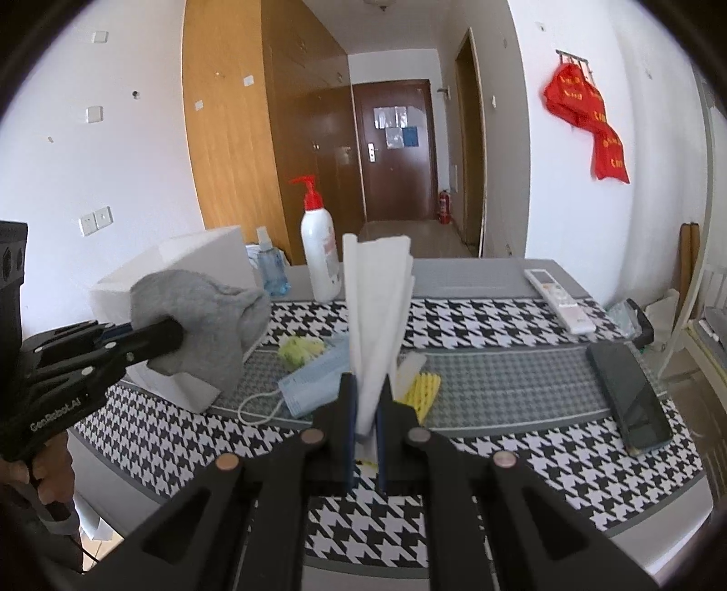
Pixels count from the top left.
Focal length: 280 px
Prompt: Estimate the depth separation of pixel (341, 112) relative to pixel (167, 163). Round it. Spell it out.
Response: One hundred forty-one centimetres

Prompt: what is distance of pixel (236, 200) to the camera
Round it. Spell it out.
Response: One hundred forty centimetres

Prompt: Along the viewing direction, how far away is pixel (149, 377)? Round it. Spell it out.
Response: Twenty-five centimetres

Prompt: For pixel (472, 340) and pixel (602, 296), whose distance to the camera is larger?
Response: Pixel (602, 296)

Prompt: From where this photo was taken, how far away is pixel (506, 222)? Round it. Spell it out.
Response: One hundred forty-three centimetres

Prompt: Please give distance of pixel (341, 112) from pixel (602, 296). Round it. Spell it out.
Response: Two hundred ninety-eight centimetres

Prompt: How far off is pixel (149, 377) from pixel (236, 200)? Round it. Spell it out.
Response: One hundred forty-three centimetres

